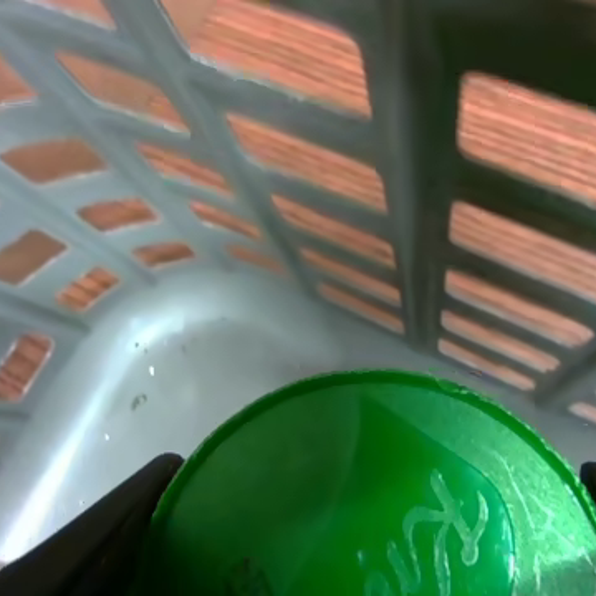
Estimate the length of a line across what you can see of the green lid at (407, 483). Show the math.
Actual size ≈ 5.2 cm
Opposite edges: (171, 483), (580, 483)
Apparent size = 580 − 171 = 409 px
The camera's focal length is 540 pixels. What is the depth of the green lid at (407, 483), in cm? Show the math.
Depth = focal length × actual size / apparent size = 540 × 5.2 / 409 = 6.9 cm
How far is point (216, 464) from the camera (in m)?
0.07
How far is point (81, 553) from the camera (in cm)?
6.0
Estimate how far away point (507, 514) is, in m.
0.07
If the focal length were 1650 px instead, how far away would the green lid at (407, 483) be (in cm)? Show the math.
Depth = focal length × actual size / apparent size = 1650 × 5.2 / 409 = 21.0 cm
